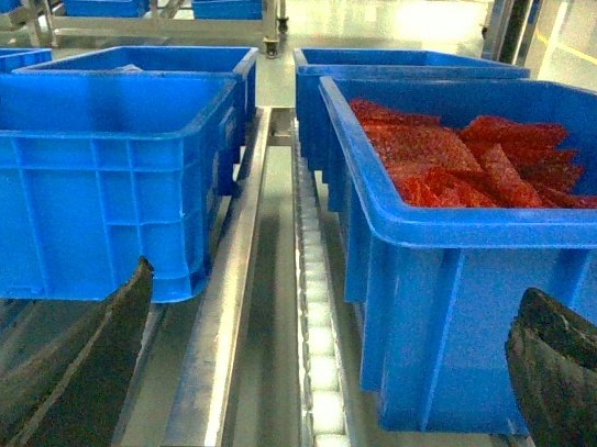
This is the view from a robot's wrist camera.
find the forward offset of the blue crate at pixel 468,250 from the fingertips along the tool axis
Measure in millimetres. 102 millimetres
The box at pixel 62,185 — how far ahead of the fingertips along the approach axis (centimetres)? 22.6 centimetres
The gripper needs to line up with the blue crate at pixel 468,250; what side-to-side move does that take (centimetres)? 8.5 centimetres right
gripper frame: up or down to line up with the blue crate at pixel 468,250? down
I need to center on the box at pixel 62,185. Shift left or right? left
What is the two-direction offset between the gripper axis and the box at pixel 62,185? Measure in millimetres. 186 millimetres left, 101 millimetres down
